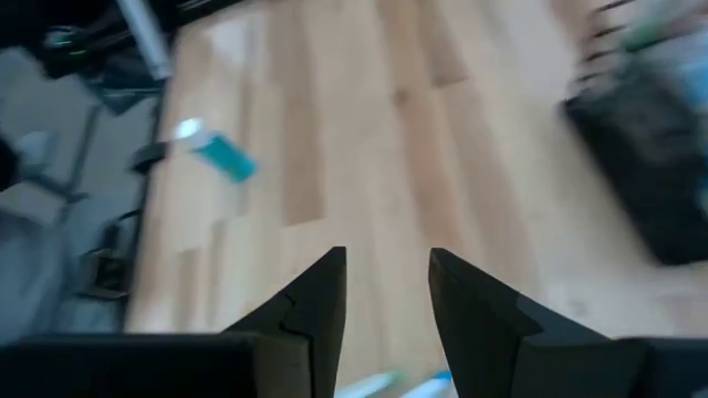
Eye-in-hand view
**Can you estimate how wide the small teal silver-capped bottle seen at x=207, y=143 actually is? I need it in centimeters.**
roughly 3.0 cm

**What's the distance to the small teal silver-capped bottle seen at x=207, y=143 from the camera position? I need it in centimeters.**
roughly 34.9 cm

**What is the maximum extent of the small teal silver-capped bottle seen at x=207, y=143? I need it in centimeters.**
roughly 9.2 cm

